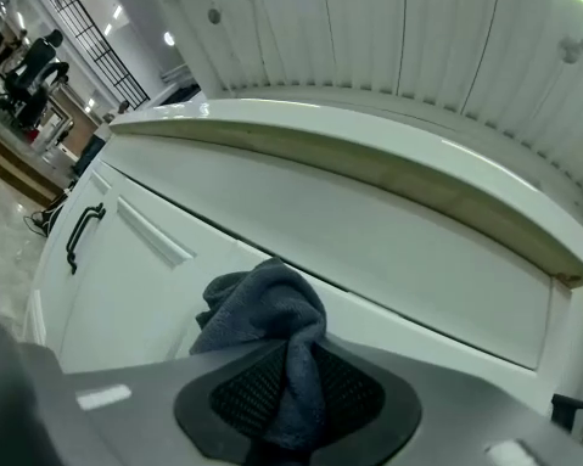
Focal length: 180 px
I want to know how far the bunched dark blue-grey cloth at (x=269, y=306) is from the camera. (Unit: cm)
About 9.8 cm.
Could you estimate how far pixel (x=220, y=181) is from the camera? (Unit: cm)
About 18.5 cm.
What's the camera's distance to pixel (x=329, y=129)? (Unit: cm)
About 13.7 cm.
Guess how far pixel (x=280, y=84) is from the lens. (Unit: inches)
About 85.0 in.
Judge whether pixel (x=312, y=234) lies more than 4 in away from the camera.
Yes.
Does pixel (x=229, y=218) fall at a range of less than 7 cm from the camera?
No.
